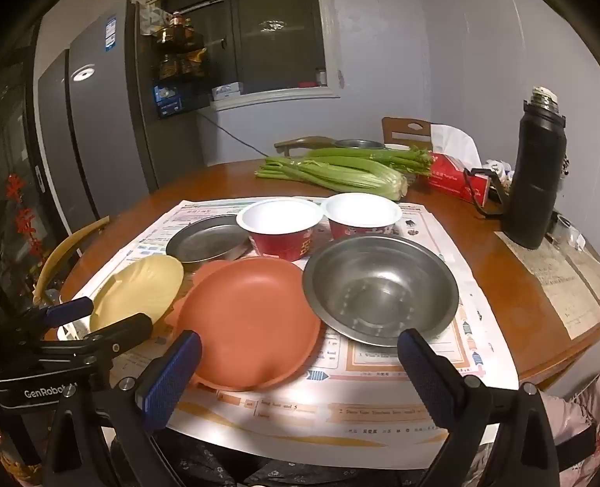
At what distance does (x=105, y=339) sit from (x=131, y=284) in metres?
0.226

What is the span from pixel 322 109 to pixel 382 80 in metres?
0.442

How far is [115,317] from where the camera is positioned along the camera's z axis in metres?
0.223

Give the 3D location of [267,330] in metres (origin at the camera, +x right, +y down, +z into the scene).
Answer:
(-0.030, 0.080, 0.209)

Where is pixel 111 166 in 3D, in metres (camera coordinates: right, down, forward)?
(-0.915, -0.398, 0.852)

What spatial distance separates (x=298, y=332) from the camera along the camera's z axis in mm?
198

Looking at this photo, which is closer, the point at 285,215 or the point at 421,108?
the point at 285,215

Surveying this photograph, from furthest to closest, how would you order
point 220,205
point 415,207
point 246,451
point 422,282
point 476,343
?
point 220,205, point 415,207, point 422,282, point 476,343, point 246,451

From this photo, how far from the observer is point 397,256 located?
252 millimetres

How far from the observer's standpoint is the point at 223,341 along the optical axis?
201mm

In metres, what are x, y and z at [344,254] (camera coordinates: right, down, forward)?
(0.048, 0.012, 0.255)

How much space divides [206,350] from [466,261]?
0.339 metres

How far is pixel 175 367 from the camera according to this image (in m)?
0.076

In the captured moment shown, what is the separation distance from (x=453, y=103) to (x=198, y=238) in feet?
4.662

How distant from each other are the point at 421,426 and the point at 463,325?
11.6 centimetres

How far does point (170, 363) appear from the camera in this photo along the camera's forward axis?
0.243 ft

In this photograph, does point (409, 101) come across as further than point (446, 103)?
Yes

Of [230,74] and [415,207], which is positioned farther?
[230,74]

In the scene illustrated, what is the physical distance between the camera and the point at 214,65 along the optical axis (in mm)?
1203

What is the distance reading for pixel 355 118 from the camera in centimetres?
134.1

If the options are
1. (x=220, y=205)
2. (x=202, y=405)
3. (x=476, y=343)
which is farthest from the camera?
(x=220, y=205)

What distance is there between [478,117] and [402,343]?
1.251 meters

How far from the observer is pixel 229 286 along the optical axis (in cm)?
25.1
